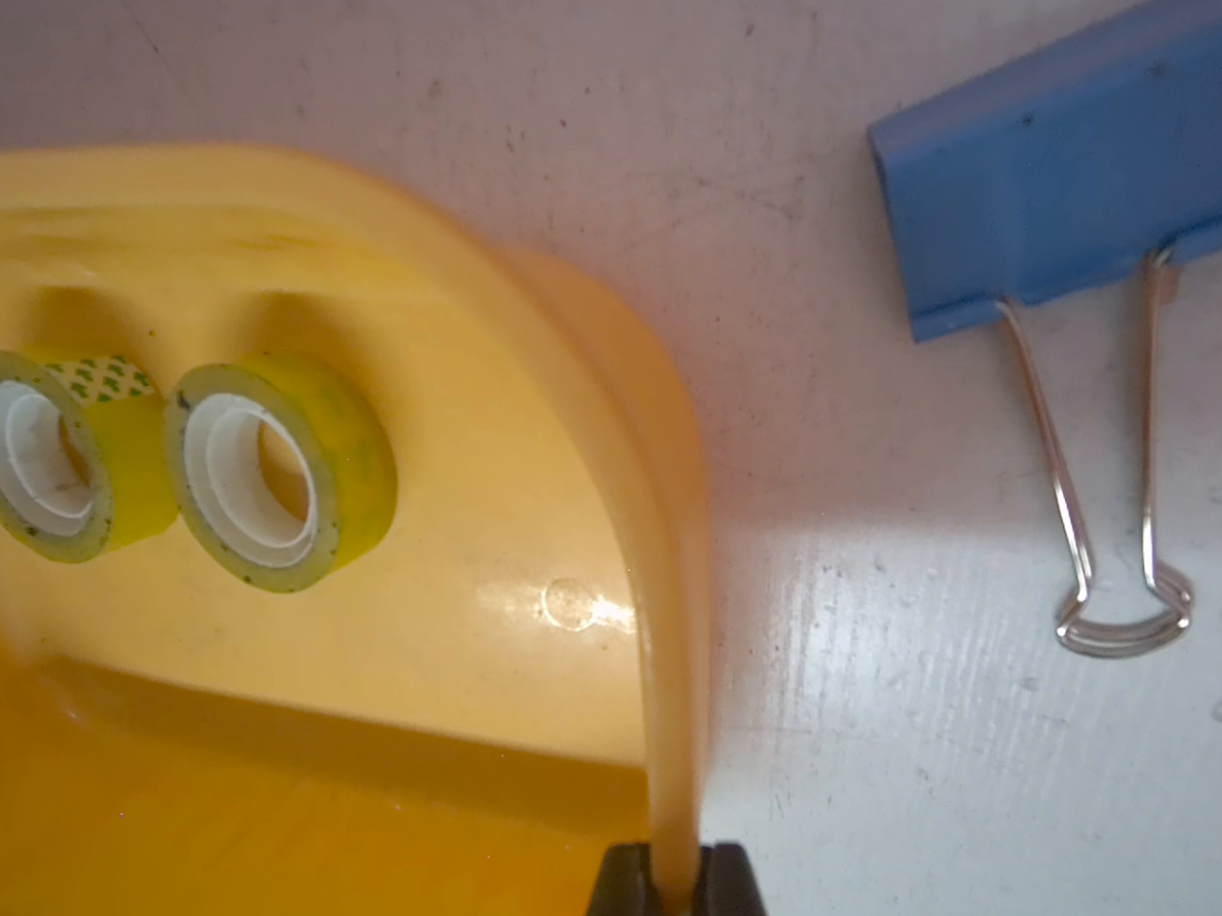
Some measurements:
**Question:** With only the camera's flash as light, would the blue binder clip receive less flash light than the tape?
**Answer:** no

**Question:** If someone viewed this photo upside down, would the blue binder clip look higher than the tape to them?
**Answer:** no

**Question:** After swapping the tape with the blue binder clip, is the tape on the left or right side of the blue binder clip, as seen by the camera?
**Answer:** right

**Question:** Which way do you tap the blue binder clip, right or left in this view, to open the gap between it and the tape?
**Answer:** right

